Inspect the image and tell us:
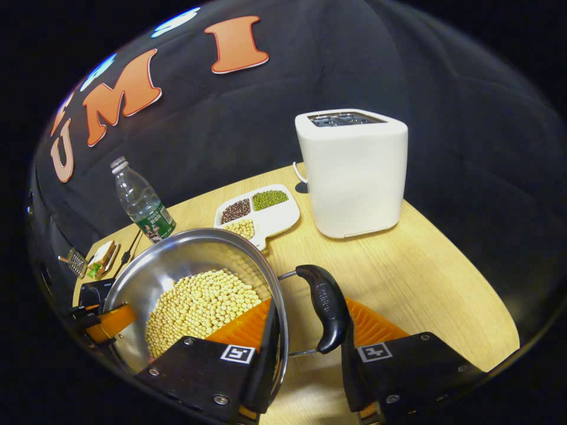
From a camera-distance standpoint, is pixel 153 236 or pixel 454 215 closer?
pixel 153 236

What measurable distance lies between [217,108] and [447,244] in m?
0.620

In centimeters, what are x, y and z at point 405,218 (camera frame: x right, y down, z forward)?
(18.1, 1.0, 24.0)

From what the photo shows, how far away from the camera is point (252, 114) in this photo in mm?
469

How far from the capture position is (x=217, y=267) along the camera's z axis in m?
0.231

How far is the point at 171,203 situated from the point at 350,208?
0.601 m

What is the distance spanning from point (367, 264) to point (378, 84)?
23.30 inches

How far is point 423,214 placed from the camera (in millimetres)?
584

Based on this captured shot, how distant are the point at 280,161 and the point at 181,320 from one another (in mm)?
526

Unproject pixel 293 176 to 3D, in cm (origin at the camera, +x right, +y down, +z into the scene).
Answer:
(2.2, -9.7, 44.2)

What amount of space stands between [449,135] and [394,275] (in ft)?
1.765

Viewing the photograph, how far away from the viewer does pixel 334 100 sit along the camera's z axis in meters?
0.456

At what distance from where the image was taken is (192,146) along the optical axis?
491mm

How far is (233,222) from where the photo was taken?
32.8 cm

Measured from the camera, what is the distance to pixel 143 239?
400mm

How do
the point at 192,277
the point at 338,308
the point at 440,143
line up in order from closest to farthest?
the point at 338,308 → the point at 192,277 → the point at 440,143

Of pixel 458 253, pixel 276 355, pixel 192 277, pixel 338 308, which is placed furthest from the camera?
pixel 192 277

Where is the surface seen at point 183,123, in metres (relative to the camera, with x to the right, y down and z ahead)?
(-0.300, -0.296, 0.441)

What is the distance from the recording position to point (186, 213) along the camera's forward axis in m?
0.441

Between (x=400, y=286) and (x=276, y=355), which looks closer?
(x=276, y=355)

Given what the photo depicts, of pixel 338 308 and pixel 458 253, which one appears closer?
pixel 338 308

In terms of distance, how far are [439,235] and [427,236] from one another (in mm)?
21

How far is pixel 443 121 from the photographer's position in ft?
1.140
